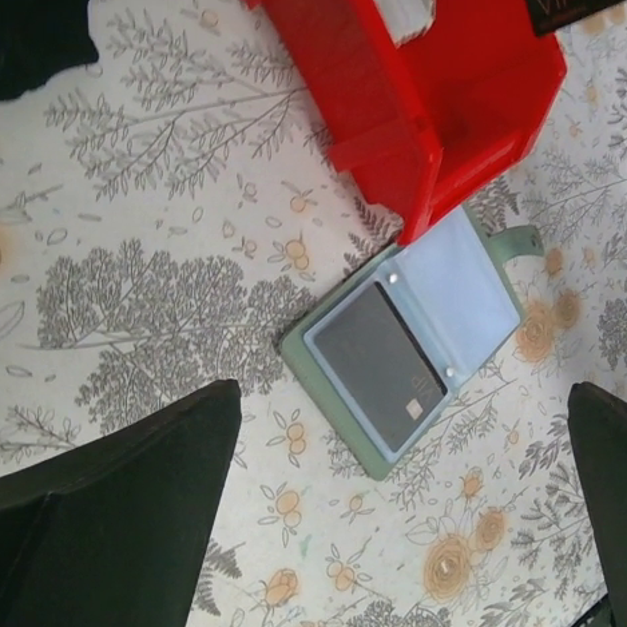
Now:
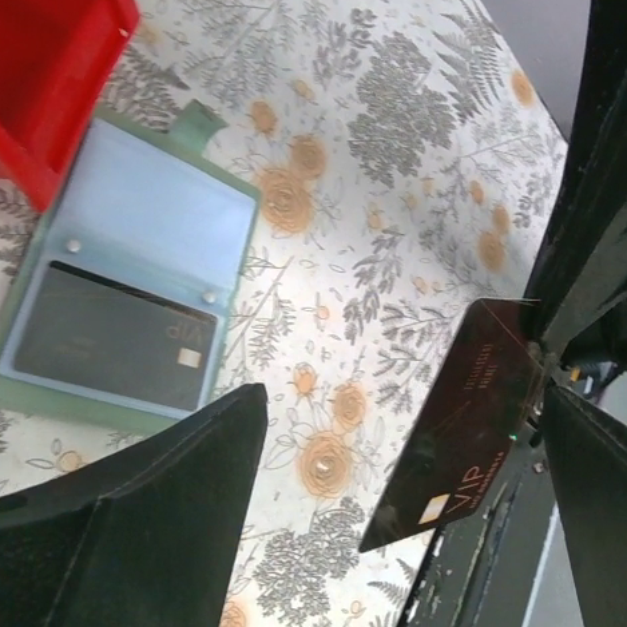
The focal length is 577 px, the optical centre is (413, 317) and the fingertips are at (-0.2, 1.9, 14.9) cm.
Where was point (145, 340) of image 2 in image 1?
[396, 375]
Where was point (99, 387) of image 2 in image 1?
[349, 389]
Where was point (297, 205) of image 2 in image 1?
[541, 341]
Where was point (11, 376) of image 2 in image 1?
[307, 344]
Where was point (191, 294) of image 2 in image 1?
[441, 362]
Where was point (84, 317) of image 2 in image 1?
[371, 333]
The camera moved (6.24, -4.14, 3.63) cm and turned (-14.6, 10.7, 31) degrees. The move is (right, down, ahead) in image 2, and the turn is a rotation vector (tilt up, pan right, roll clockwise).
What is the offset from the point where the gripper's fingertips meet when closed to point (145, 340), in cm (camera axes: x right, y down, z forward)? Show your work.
Match in image 1: (396, 375)
Lens distortion: small
Corrected for the turn = (396, 375) rotated by (14.6, -10.7, -31) degrees = (284, 263)
Disparity in x = 284 - 145 = 139 px
Pixels from centre = 284 - 413 = -129 px
Depth = (focal length * move right - pixels from centre * move ahead) / disparity = (577 * 6.24 - (-129) * 3.63) / 139 = (3600.48 - (-468.27)) / 139 = 4068.75 / 139 = 29.3 cm
Right of the camera = (x - centre x) * depth / focal length = (145 - 413) * 29.3 / 577 = -13.6 cm
Down from the camera = (y - centre y) * depth / focal length = (340 - 317) * 29.3 / 577 = 1.2 cm
From the fingertips = (right, down, depth) - fingertips = (-13.6, 1.2, 29.3) - (-0.2, 1.9, 14.9) = (-13.4, -0.7, 14.4) cm
Between the fingers? no
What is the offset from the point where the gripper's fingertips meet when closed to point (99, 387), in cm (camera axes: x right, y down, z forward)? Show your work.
Match in image 1: (349, 389)
Lens distortion: small
Corrected for the turn = (349, 389) rotated by (14.6, -10.7, -31) degrees = (251, 301)
Disparity in x = 251 - 99 = 152 px
Pixels from centre = 251 - 413 = -162 px
Depth = (focal length * move right - pixels from centre * move ahead) / disparity = (577 * 6.24 - (-162) * 3.63) / 152 = (3600.48 - (-588.06)) / 152 = 4188.54 / 152 = 27.6 cm
Right of the camera: about -15.2 cm
Down from the camera: about 3.4 cm
From the fingertips = (right, down, depth) - fingertips = (-15.2, 3.4, 27.6) - (-0.2, 1.9, 14.9) = (-15.0, 1.5, 12.7) cm
Between the fingers? no
